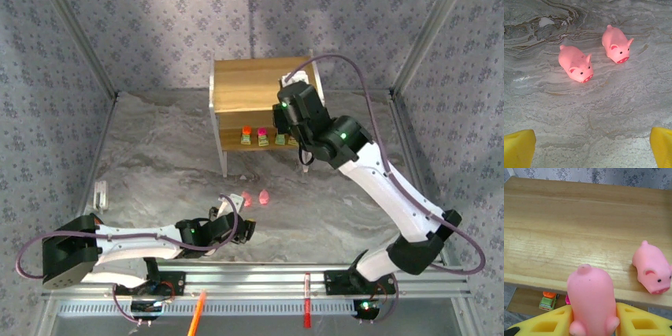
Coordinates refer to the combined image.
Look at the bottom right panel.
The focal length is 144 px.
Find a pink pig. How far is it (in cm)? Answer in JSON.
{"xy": [590, 300], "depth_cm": 7.7}
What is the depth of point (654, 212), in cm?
20.6
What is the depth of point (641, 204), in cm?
21.7
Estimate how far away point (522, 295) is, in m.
0.313
